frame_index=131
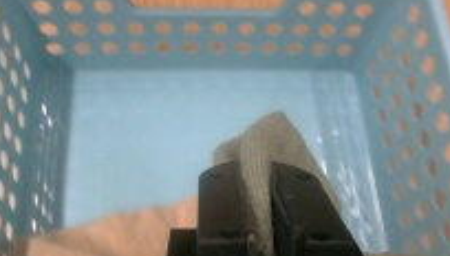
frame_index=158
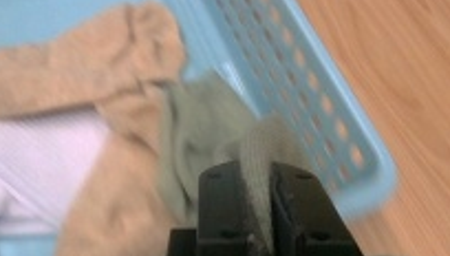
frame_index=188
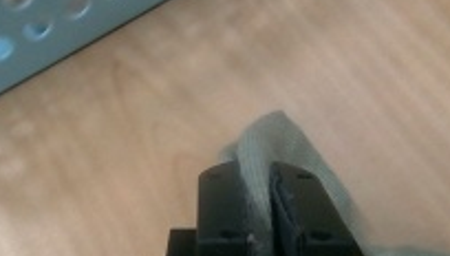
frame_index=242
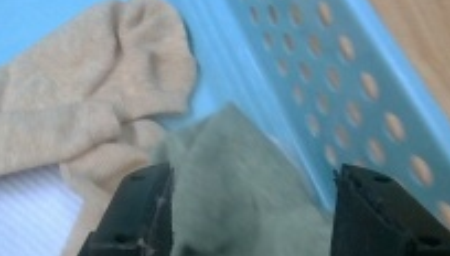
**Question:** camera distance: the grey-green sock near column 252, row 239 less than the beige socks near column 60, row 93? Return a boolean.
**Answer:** true

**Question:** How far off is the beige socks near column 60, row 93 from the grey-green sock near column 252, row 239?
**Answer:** 11 cm

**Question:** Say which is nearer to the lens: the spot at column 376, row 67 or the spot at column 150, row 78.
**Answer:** the spot at column 376, row 67

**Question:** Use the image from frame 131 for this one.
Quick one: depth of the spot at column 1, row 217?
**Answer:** 21 cm

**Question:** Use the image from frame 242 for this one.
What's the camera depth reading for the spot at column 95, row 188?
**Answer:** 17 cm

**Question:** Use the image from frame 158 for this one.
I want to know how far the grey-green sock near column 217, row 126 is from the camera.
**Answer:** 25 cm

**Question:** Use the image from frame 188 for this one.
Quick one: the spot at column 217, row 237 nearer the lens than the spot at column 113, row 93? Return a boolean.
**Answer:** true

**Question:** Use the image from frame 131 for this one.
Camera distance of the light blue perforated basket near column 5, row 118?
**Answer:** 22 cm

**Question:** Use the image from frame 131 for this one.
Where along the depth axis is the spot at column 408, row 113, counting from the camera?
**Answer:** 24 cm

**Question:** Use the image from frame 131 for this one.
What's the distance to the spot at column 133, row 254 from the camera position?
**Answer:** 22 cm

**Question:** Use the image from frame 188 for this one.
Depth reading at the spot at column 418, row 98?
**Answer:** 17 cm

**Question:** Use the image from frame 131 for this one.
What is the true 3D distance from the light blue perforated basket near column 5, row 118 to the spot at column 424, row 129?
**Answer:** 20 cm

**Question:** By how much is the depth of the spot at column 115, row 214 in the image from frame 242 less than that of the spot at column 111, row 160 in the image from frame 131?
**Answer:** 18 cm

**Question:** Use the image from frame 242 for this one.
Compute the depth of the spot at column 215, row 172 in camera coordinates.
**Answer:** 15 cm

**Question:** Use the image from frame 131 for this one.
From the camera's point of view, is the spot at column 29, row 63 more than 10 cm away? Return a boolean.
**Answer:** true

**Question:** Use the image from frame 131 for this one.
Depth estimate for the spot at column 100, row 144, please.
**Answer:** 26 cm

